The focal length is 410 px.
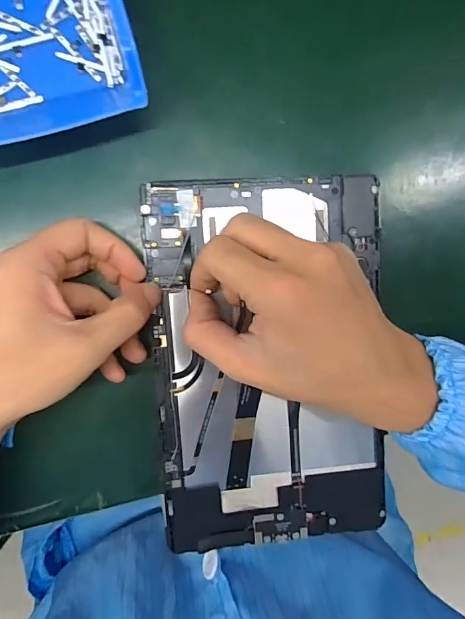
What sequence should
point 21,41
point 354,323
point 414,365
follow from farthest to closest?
1. point 21,41
2. point 414,365
3. point 354,323

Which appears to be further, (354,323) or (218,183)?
(218,183)

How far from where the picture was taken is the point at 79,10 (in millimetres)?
250

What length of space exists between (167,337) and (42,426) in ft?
0.35

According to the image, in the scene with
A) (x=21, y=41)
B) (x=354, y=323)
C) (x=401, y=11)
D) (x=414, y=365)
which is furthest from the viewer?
(x=401, y=11)

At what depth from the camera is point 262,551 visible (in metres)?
0.29

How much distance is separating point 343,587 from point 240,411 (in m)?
0.13

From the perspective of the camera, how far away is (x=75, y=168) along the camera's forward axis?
0.27 m

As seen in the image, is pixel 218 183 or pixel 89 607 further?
pixel 89 607

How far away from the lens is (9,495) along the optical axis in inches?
10.67

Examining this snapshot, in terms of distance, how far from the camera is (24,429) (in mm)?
271

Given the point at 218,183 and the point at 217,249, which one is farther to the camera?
the point at 218,183

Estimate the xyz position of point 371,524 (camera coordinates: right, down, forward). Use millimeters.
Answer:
(96, 148, 282)

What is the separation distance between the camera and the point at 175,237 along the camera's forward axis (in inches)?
9.84

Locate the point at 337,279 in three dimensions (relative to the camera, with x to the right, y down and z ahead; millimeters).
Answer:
(50, -14, 194)

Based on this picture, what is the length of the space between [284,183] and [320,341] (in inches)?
4.52

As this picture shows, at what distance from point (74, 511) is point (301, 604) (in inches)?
6.45

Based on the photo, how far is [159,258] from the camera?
9.96 inches

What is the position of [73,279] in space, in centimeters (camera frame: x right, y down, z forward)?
(-10.0, -1.9, 25.8)

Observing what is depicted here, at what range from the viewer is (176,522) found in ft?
0.89

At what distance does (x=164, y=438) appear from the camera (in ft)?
0.87

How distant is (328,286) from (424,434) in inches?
4.06

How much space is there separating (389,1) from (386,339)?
618 mm
